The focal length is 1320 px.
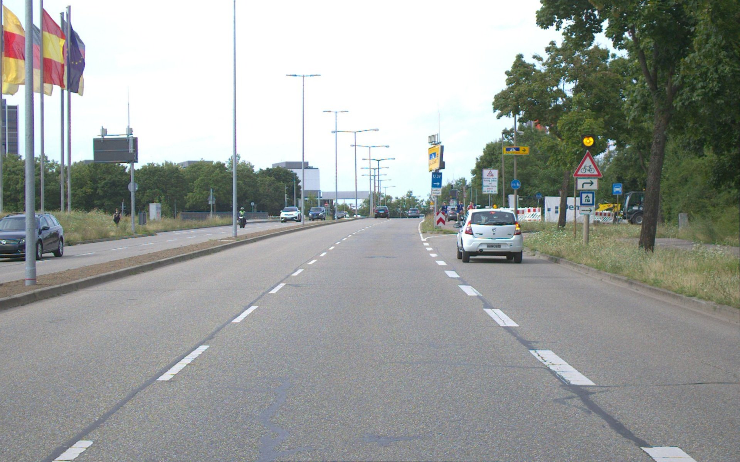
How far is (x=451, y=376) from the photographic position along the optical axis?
1232 centimetres

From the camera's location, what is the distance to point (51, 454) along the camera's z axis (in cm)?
831

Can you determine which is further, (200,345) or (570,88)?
(570,88)

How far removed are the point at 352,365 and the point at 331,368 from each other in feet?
1.20

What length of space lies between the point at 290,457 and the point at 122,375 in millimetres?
4265

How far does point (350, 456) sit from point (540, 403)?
2680mm

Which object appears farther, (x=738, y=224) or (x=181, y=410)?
(x=738, y=224)

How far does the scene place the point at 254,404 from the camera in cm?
1047

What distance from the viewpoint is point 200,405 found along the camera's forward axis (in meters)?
10.4

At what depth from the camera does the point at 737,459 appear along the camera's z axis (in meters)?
8.29

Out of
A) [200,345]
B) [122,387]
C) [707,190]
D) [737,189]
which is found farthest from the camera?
[707,190]

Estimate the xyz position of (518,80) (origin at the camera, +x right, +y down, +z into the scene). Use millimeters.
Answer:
(6516, -6259, 57086)

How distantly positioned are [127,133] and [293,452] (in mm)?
71564

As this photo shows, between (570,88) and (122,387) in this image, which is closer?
(122,387)

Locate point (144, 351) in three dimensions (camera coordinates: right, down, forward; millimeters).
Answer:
(-2375, 1329, 14059)

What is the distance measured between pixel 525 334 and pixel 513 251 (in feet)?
66.7

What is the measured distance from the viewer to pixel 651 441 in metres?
8.99

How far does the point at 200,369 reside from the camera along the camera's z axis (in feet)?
41.5

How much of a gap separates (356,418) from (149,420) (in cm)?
151

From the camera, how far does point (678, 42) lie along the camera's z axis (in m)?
30.6

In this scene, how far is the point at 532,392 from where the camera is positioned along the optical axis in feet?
36.7

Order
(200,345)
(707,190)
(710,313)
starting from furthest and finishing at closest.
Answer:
(707,190), (710,313), (200,345)

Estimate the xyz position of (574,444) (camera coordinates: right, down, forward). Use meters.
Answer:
(1.37, 1.44, 8.74)
